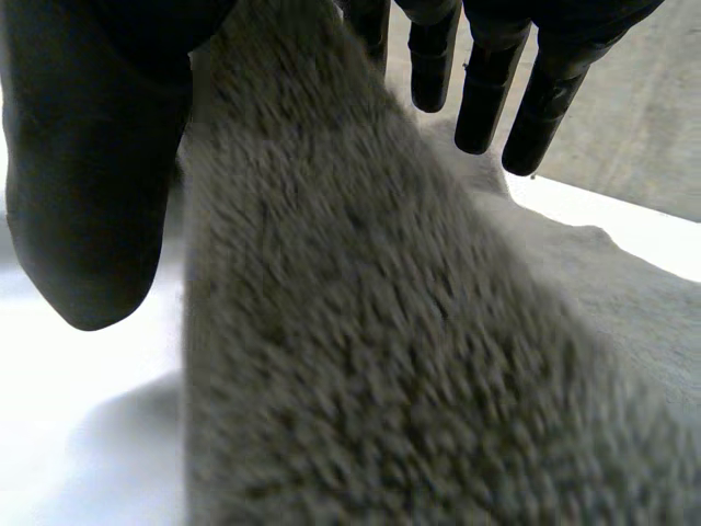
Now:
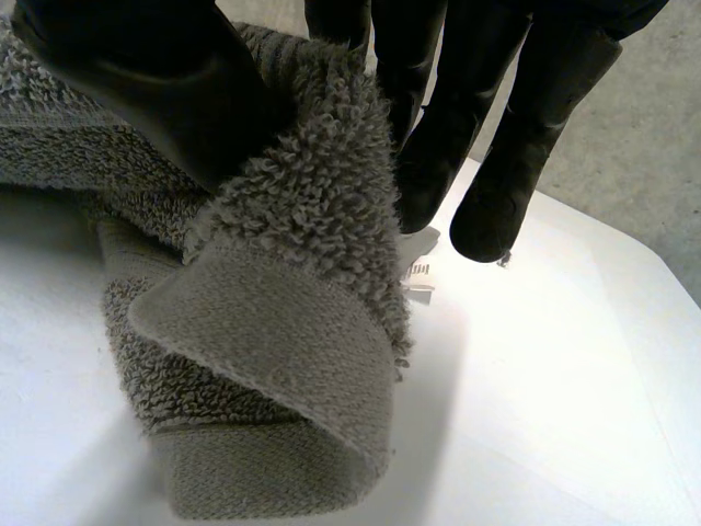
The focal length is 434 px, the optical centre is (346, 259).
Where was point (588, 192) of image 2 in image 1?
out of view
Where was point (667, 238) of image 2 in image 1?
out of view
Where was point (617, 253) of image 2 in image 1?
out of view
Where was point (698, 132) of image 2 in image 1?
out of view
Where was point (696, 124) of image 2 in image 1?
out of view
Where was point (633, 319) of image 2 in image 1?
out of view
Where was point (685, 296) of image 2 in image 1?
out of view
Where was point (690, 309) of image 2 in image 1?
out of view
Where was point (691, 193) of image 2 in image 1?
out of view
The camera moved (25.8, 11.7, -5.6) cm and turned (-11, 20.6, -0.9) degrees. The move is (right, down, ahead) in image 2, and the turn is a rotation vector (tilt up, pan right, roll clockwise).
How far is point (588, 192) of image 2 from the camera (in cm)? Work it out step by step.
Same point in image 1: out of view, so can't triangulate
Depth ~ 61.7 cm
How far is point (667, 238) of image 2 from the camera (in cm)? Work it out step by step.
Same point in image 1: out of view, so can't triangulate
Depth ~ 60.5 cm
